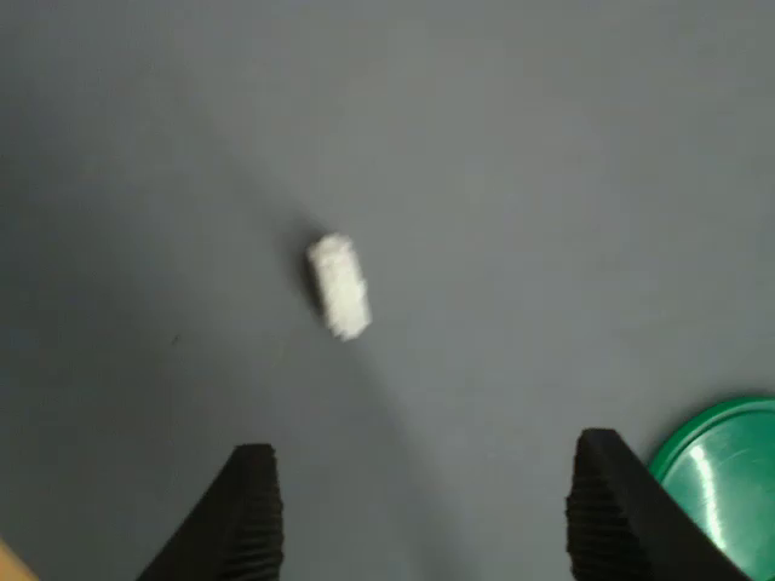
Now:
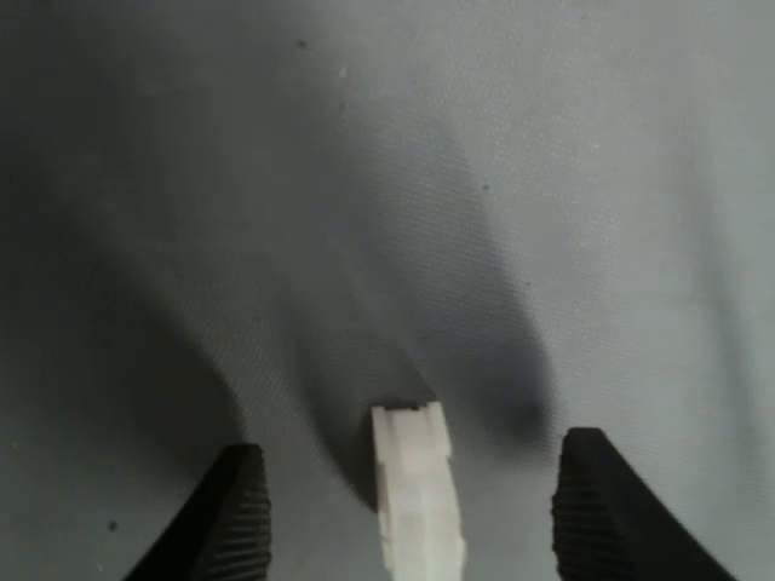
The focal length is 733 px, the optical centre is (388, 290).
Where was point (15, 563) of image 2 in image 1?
[124, 380]
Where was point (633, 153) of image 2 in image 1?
[418, 96]
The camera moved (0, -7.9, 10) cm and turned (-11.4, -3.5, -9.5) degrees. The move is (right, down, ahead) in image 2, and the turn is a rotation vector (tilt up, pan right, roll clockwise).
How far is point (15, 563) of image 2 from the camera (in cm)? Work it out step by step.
Same point in image 1: (124, 380)
Lens distortion: small
Without the rotation = (124, 380) rotated by (11.4, 3.5, 9.5) degrees = (174, 194)
Parallax in y = 194 - 563 = -369 px
Pixels from centre = 194 - 290 = -96 px
Depth = (focal length * move down - pixels from centre * move ahead) / parallax = (733 * (-7.9) - (-96) * 10) / (-369) = (-5790.7 - (-960)) / (-369) = -4830.7 / (-369) = 13.1 cm
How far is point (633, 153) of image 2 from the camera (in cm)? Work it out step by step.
Same point in image 1: (418, 96)
Lens distortion: small
Without the rotation = (418, 96) rotated by (11.4, 3.5, 9.5) degrees = (514, -60)
Parallax in y = -60 - 153 = -213 px
Pixels from centre = -60 - 290 = -350 px
Depth = (focal length * move down - pixels from centre * move ahead) / parallax = (733 * (-7.9) - (-350) * 10) / (-213) = (-5790.7 - (-3500)) / (-213) = -2290.7 / (-213) = 10.8 cm
